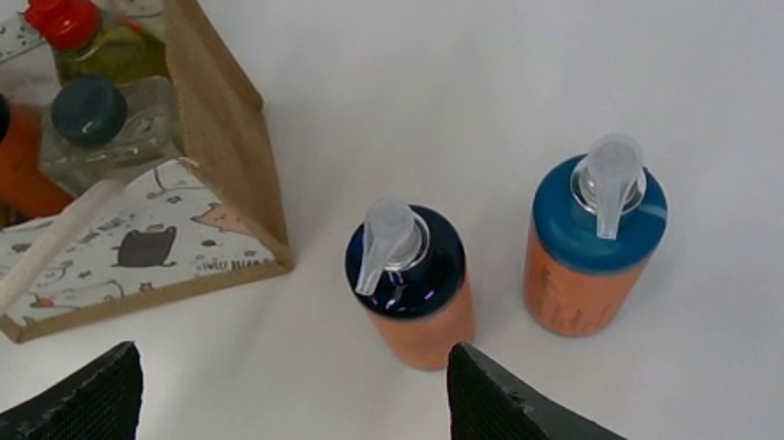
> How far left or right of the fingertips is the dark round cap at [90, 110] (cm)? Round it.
10 to the left
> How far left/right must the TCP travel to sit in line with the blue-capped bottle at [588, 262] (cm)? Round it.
12 to the right
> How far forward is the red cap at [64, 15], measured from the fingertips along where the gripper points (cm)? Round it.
23
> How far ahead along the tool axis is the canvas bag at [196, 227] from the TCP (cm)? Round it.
21
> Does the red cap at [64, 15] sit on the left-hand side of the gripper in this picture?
yes
